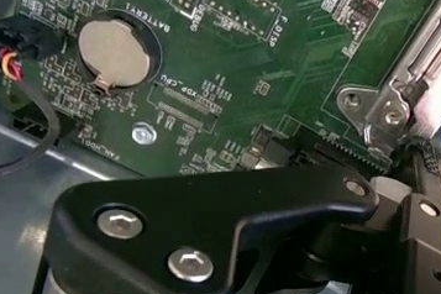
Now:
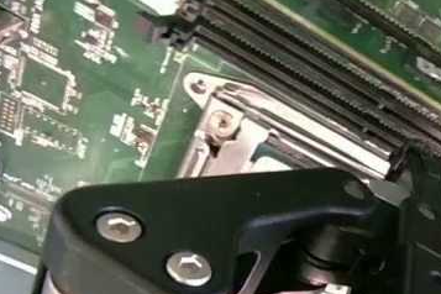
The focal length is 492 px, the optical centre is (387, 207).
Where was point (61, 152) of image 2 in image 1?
[247, 38]
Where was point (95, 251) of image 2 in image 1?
on the gripper
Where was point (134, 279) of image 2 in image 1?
on the gripper
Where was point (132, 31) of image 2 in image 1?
out of view
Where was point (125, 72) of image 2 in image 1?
out of view
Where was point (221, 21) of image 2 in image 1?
out of view
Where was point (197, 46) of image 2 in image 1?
out of view
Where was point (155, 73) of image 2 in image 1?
out of view
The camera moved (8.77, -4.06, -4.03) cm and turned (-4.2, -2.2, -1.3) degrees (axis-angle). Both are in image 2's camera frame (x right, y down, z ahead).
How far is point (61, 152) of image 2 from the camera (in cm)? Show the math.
Same point in image 1: (247, 38)
Lens distortion: too large to triangulate
Estimated depth ≈ 18.2 cm
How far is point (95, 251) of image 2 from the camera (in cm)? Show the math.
Same point in image 1: it moves with the camera, so can't triangulate
Estimated depth ≈ 6.9 cm
